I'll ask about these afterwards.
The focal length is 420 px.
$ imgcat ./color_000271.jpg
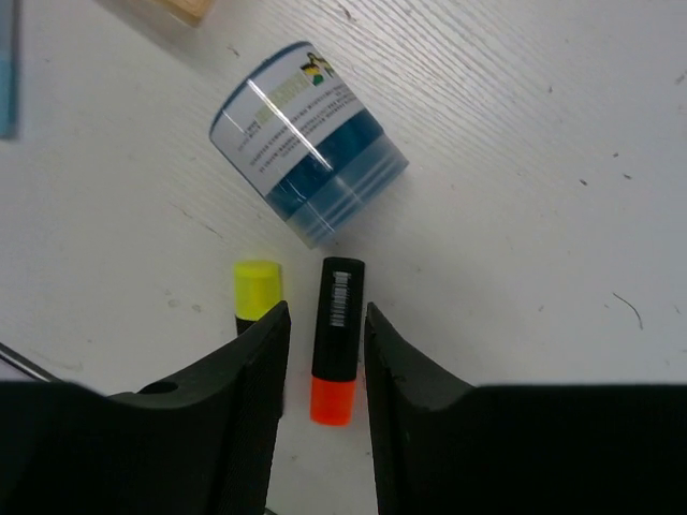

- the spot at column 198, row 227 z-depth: 25 centimeters
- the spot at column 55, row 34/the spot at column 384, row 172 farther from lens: The spot at column 55, row 34
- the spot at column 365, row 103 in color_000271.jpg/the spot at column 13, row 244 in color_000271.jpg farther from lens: The spot at column 13, row 244 in color_000271.jpg
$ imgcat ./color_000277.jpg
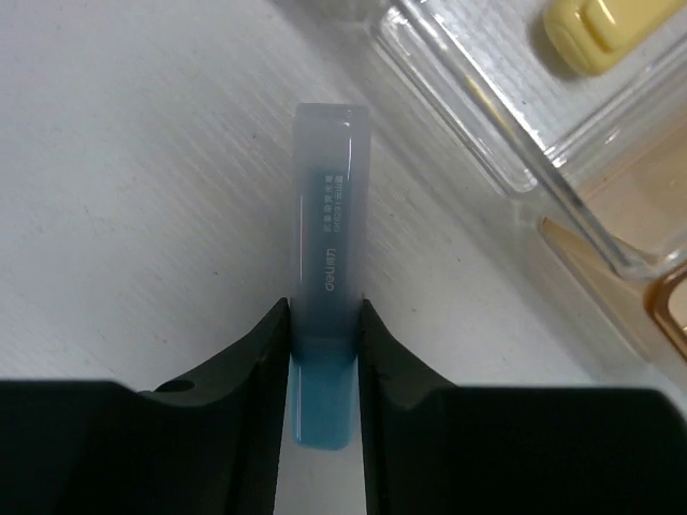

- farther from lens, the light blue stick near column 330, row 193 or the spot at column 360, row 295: The spot at column 360, row 295
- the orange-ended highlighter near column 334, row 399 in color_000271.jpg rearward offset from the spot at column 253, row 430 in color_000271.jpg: 16 centimeters
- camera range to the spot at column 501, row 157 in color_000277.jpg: 13 centimeters
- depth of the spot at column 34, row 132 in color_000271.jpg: 24 centimeters
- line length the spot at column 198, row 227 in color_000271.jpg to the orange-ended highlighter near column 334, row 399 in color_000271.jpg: 13 centimeters
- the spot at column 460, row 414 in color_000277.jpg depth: 3 centimeters
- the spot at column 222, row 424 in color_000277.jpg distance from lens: 6 centimeters
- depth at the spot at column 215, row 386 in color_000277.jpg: 8 centimeters
